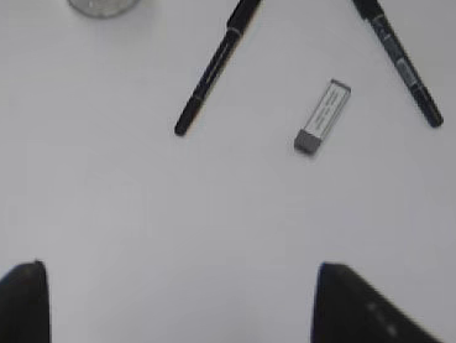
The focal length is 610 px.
[request] Compute the distance along the gripper's forward axis from the finger tips to the black pen at (239, 20).
[reply] 34.2 centimetres
[request] Sideways, where's the black pen at (239, 20) compared to the fingertips?
[reply] 4.7 centimetres to the right
